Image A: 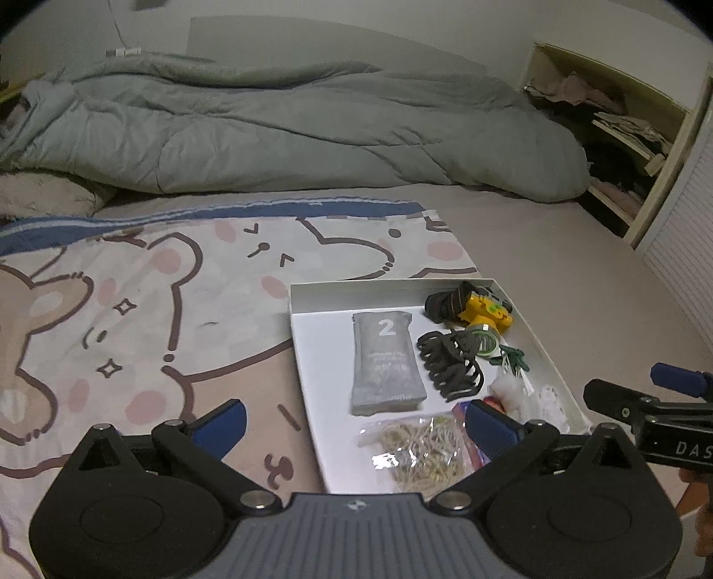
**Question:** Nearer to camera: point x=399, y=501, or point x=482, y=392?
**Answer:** point x=399, y=501

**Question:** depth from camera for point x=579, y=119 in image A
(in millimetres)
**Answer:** 932

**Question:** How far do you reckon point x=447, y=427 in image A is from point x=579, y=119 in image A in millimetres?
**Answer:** 1392

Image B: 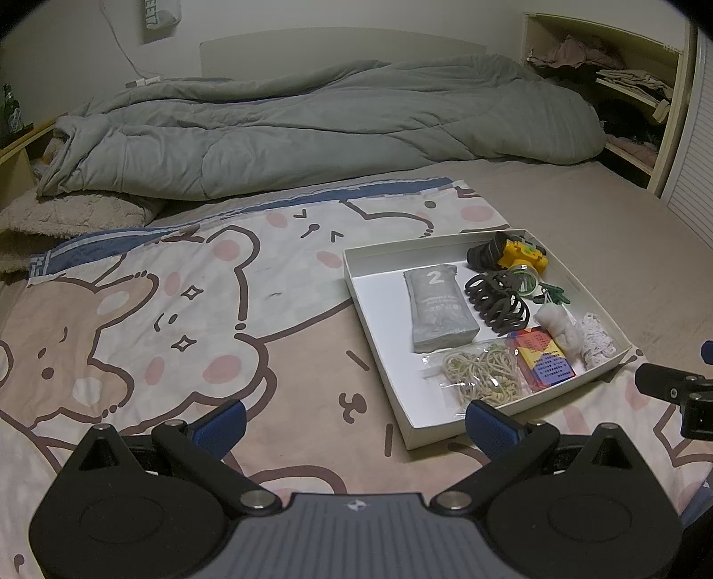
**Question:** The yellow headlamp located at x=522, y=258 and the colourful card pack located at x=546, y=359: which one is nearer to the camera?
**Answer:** colourful card pack

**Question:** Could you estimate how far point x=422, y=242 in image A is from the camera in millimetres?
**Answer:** 595

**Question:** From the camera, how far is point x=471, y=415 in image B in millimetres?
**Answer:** 135

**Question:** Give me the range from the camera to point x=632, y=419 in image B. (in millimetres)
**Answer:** 298

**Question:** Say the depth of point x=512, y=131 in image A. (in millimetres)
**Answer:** 881

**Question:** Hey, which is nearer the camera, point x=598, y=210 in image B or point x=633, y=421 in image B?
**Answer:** point x=633, y=421 in image B

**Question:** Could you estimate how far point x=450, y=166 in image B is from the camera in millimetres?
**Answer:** 806

